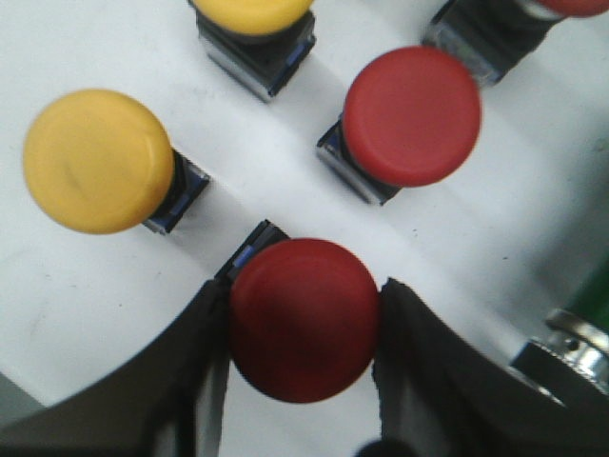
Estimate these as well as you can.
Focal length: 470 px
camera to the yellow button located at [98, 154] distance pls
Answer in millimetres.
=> Approximately 122 mm
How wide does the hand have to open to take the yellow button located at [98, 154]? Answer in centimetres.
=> Approximately 3.8 cm
